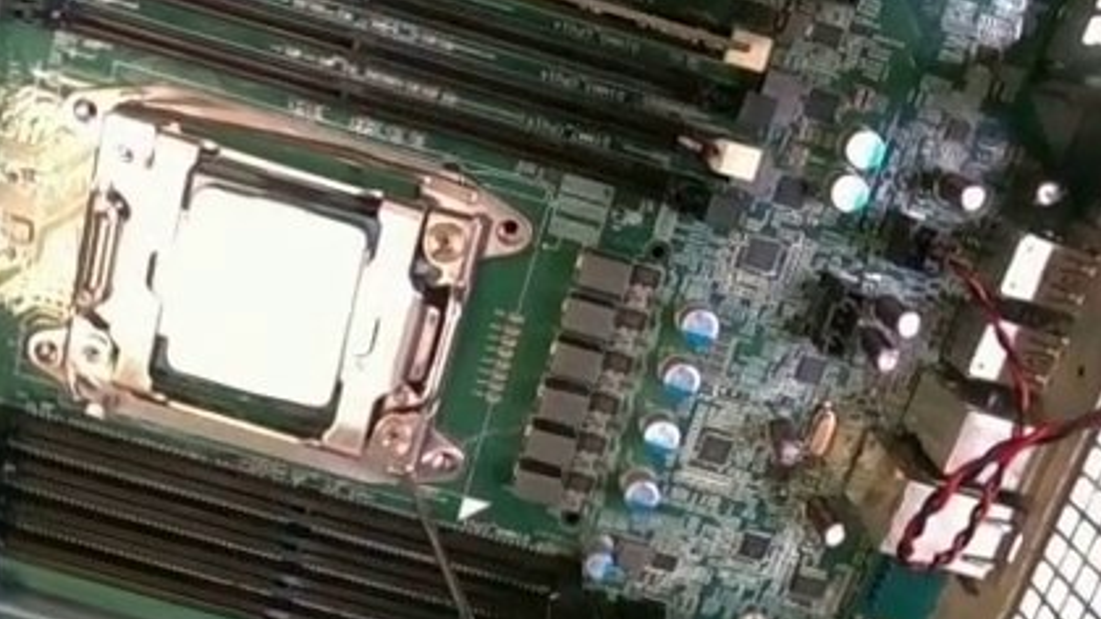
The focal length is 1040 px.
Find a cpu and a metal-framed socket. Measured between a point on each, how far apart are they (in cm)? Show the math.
Cpu: pixel (276, 295), depth ≈ 22.1 cm
Metal-framed socket: pixel (111, 247), depth ≈ 22.1 cm
Difference across the image ≈ 3.7 cm
Depth difference = 22.1 - 22.1 = 0.0 cm
Distance = √(difference across the image² + depth difference²) = √(3.7² + 0.0²) = 3.7 cm
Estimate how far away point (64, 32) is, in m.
0.213
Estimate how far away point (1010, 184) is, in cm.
21.7
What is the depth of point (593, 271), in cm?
21.9
